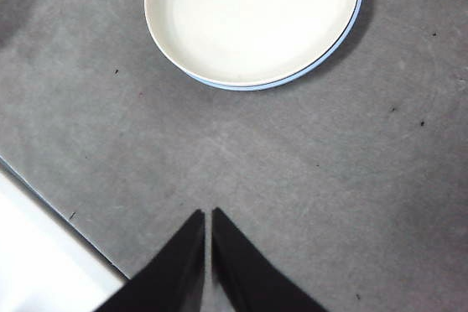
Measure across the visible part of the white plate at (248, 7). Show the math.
Real size ≈ 20.3 cm
Edge pixels: (145, 10), (358, 10)
Size in the image = 358 − 145 = 213 px
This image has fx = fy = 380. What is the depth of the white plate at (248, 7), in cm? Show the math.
Distance = focal length × real size ÷ size in the image = 380 × 20.3 ÷ 213 = 36.2 cm
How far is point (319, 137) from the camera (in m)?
0.333
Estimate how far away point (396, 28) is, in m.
0.343
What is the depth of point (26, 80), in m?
0.448
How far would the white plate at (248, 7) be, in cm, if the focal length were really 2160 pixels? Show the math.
Distance = focal length × real size ÷ size in the image = 2160 × 20.3 ÷ 213 = 205.9 cm
